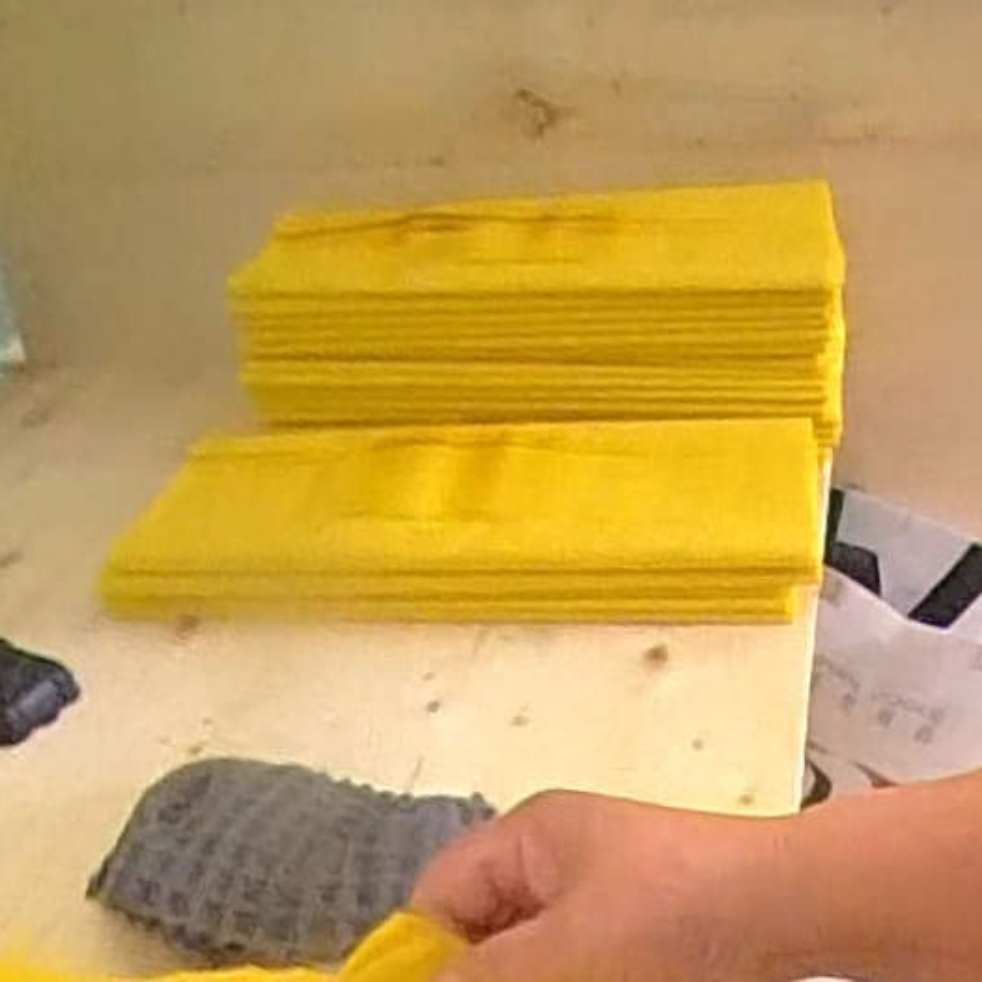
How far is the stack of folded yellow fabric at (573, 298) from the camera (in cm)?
82.8
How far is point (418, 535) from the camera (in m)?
0.691
